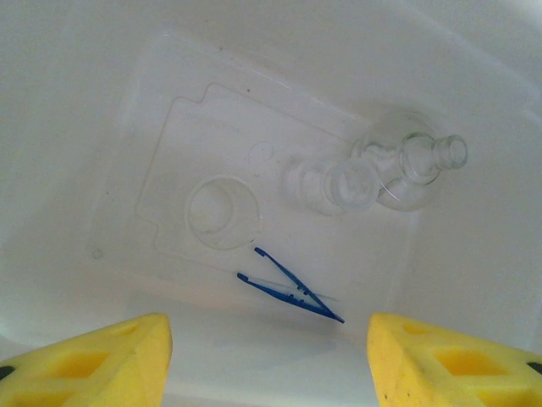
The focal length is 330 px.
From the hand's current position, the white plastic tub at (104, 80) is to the left.
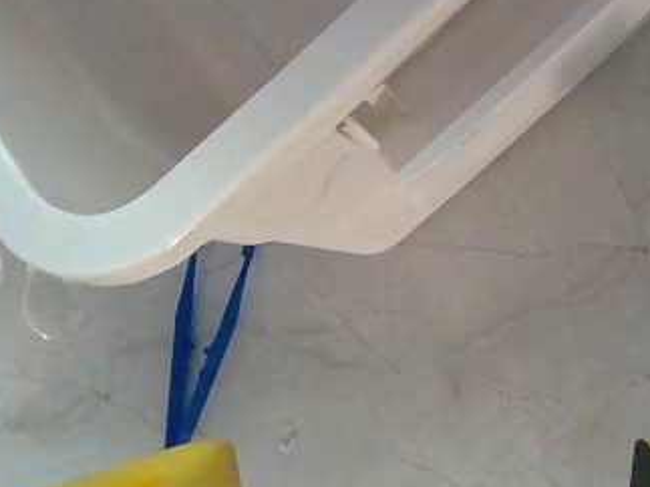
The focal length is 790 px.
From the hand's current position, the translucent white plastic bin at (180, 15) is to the left.
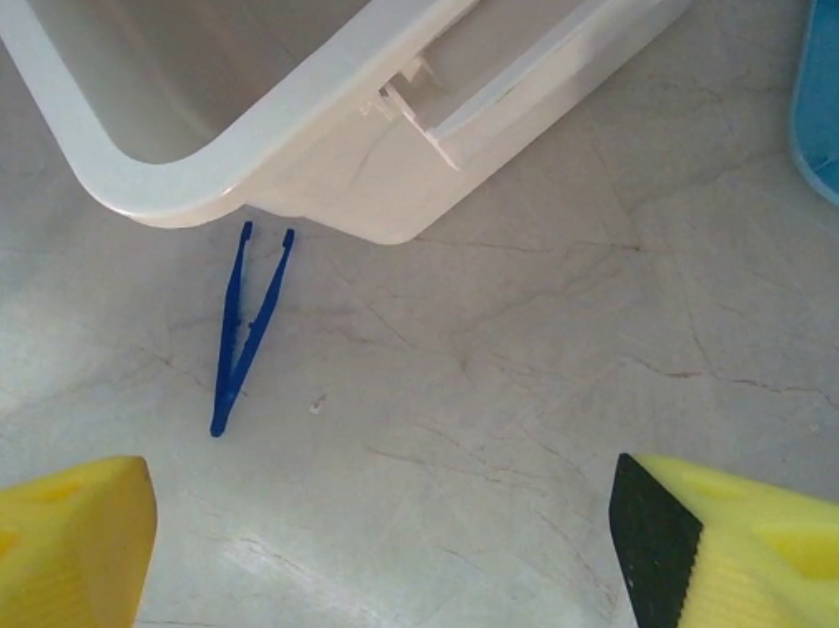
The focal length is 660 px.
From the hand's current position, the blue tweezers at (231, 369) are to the left.
